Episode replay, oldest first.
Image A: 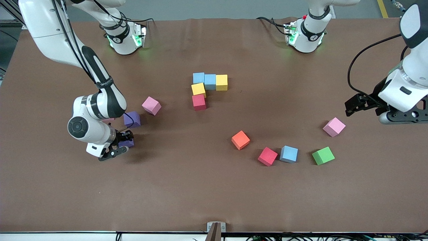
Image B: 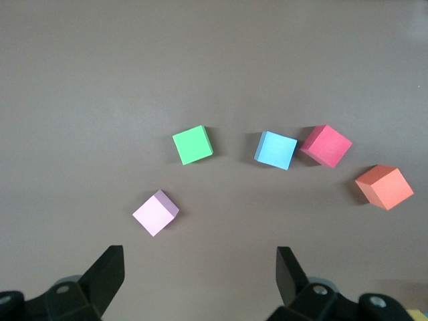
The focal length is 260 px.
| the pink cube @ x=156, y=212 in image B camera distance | 20 inches |
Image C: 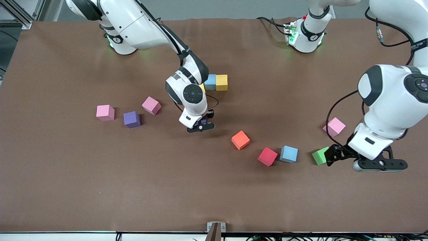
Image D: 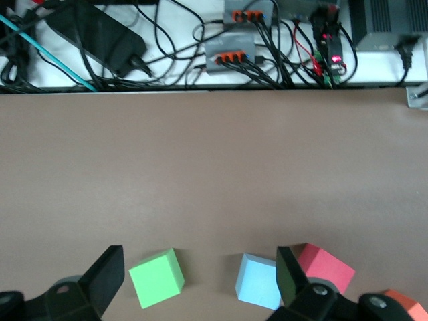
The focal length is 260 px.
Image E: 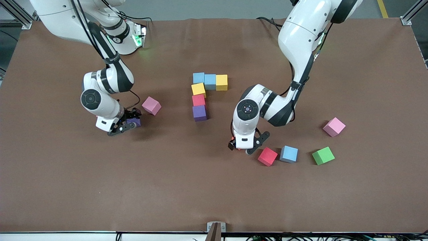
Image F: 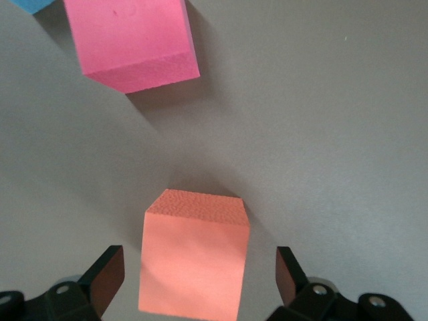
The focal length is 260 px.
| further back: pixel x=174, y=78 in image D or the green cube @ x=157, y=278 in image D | Pixel x=174, y=78 in image D |
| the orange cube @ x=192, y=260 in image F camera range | 6 inches |
